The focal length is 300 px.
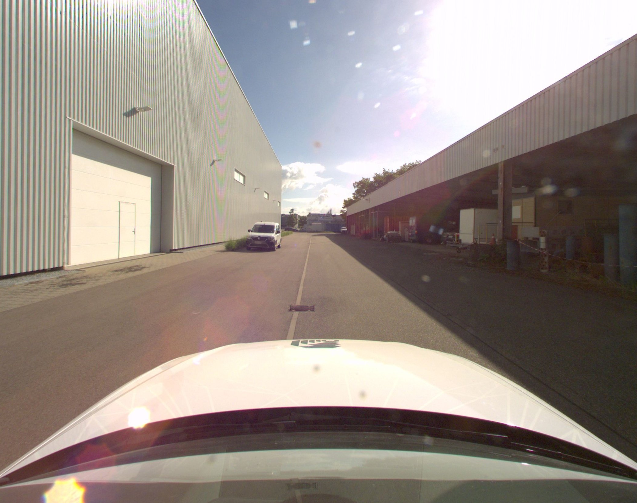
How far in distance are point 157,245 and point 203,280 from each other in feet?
26.4

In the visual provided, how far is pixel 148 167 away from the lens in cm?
1343

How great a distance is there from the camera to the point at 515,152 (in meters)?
10.4

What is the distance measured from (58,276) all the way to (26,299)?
93.7 inches

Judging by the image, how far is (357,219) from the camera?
168ft

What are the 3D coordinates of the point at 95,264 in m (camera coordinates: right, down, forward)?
(-7.73, 0.44, 10.09)

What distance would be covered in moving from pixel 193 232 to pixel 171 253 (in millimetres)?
2919

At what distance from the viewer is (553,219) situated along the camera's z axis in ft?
40.6

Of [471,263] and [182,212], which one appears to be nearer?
[471,263]

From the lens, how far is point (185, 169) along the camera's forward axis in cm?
1583

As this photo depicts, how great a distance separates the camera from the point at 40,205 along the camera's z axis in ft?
24.5

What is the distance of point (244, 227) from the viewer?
3000cm

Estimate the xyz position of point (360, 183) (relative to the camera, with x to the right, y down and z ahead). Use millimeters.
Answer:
(10354, -16815, 72654)

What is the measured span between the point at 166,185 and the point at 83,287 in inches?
369

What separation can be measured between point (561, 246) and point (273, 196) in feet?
145

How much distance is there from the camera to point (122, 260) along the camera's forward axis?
1145 centimetres

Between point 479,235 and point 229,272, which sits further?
point 479,235

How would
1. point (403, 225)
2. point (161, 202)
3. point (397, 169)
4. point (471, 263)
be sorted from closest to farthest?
point (471, 263), point (161, 202), point (403, 225), point (397, 169)

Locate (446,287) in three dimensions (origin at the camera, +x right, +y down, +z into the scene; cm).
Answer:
(305, 84, 727)

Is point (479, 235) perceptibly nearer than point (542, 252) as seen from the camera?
No

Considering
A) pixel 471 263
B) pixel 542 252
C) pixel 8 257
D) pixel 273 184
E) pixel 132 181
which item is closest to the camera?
pixel 8 257

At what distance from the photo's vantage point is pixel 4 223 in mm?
6605

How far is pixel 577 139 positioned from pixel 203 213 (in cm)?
1985
